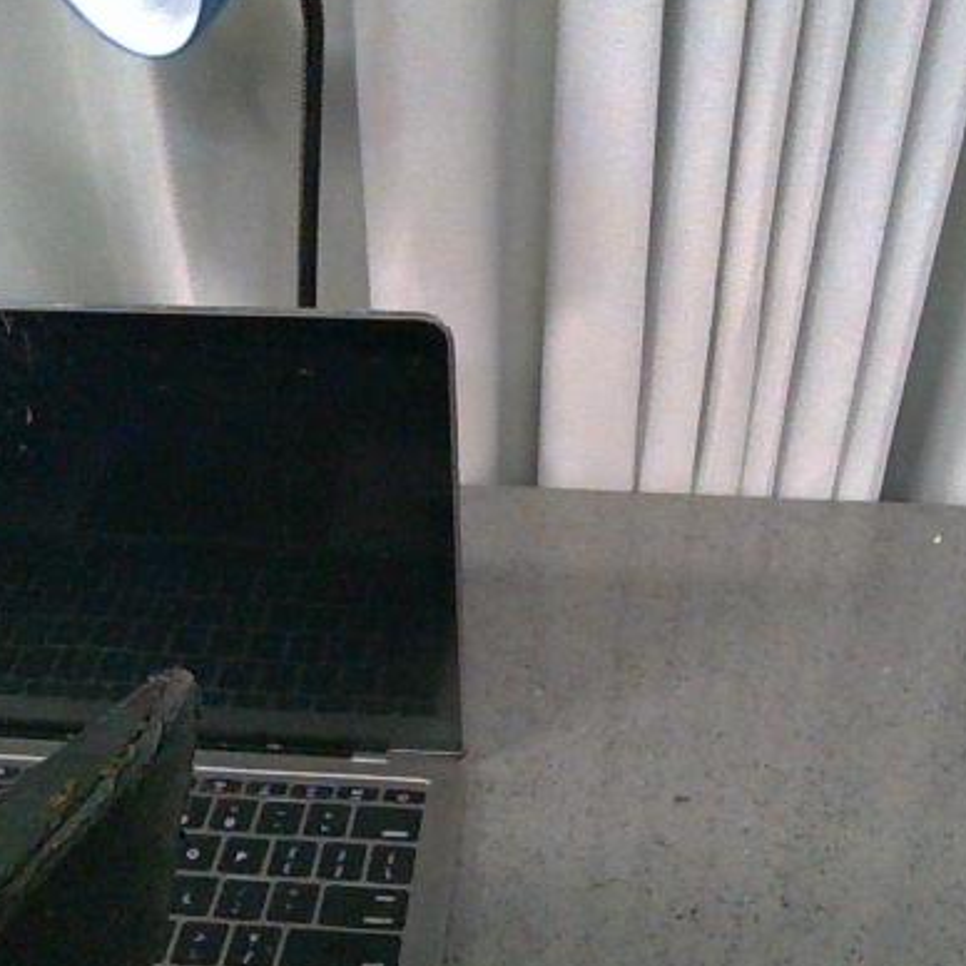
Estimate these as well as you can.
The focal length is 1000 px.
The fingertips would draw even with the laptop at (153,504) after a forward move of 0.225m.
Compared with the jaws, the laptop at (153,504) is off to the left.
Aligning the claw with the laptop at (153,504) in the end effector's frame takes 0.135m to the left and 0.115m down.
